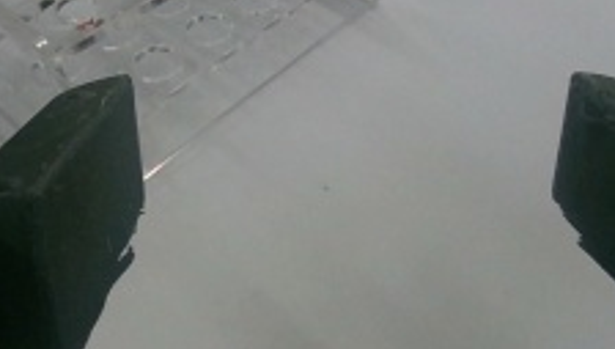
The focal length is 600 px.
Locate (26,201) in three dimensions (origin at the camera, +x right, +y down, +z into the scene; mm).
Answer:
(-32, 3, 67)

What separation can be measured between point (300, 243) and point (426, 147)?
0.202ft

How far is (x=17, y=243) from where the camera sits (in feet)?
0.23

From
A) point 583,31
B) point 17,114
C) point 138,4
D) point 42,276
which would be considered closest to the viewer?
point 42,276

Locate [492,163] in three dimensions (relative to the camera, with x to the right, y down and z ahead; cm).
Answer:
(6.8, -0.4, 21.8)

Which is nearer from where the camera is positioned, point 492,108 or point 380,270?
point 380,270

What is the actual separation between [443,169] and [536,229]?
3.7cm

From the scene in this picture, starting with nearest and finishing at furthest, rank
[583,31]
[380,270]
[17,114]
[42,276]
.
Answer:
[42,276] → [380,270] → [17,114] → [583,31]

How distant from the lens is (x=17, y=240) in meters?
0.07

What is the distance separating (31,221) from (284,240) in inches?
5.31

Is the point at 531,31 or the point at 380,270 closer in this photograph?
the point at 380,270

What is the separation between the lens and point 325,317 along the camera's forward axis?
0.606ft

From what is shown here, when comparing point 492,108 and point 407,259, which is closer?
point 407,259

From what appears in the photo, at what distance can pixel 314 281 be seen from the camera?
0.628 ft

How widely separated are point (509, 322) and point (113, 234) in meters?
0.13

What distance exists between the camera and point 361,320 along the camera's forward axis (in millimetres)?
184

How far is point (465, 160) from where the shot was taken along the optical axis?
21.9 cm

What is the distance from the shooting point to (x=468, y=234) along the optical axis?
20.1 cm

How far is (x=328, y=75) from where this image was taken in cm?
24.5

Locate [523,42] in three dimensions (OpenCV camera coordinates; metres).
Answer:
(0.094, -0.058, 0.257)

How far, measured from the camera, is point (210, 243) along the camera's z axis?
20.0 cm

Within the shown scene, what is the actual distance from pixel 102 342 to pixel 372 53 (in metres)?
0.15

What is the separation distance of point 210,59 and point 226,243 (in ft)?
0.21
